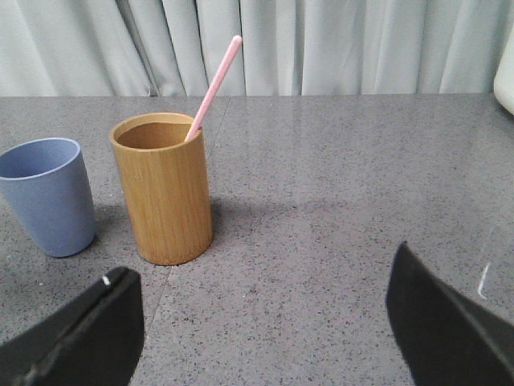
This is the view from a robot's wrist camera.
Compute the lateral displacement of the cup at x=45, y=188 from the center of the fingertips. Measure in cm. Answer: 19.1 centimetres to the left.
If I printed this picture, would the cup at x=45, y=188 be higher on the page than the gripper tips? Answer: Yes.
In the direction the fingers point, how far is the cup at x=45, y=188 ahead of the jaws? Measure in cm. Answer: 23.2 centimetres.
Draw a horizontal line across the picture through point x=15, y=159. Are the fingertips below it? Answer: Yes.
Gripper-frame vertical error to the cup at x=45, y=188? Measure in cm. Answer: 5.8 centimetres down.
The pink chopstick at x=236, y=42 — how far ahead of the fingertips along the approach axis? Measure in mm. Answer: 237 millimetres.
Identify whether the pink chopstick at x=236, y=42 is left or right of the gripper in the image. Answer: Left.
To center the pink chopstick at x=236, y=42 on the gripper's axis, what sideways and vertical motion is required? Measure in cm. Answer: 1.9 centimetres to the left and 6.5 centimetres up.
